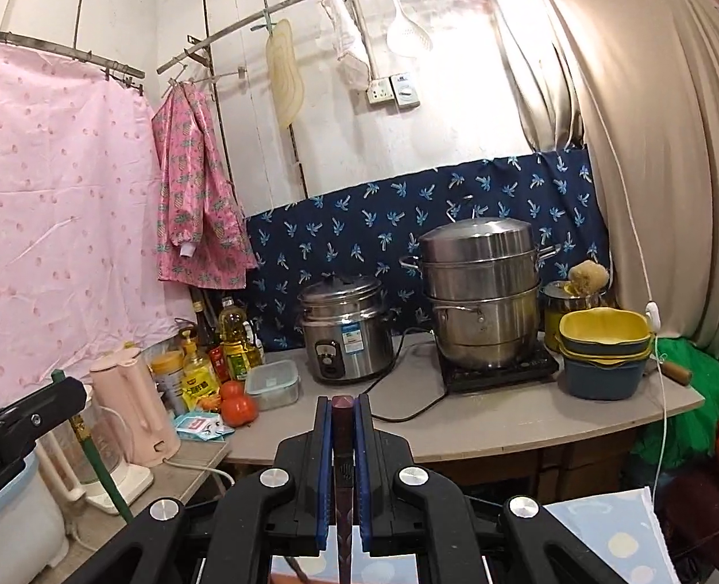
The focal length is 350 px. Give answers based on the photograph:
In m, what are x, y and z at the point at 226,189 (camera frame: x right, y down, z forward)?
(-0.429, -0.342, 1.075)

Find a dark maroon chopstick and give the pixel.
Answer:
(345, 555)

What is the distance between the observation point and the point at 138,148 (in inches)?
38.85

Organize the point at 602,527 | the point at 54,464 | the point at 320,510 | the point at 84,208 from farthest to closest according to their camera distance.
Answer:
the point at 84,208 → the point at 54,464 → the point at 602,527 → the point at 320,510

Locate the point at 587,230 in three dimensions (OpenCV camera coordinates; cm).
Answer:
(67.8, -19.6, 89.7)

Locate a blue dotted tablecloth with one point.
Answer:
(623, 544)

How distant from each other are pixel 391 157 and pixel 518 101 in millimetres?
508

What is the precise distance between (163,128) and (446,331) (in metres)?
1.156

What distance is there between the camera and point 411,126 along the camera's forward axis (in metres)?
1.132

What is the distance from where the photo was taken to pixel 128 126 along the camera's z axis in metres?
0.940

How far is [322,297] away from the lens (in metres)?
0.908

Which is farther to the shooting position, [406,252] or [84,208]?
[406,252]

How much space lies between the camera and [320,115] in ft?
3.841

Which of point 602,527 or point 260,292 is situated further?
point 260,292

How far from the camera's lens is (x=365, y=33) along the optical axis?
1.059 m

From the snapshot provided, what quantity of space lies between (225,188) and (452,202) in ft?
2.371

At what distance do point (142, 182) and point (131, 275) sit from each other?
32.6 cm

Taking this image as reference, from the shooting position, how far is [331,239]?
1.150m

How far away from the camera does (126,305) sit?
0.918 meters
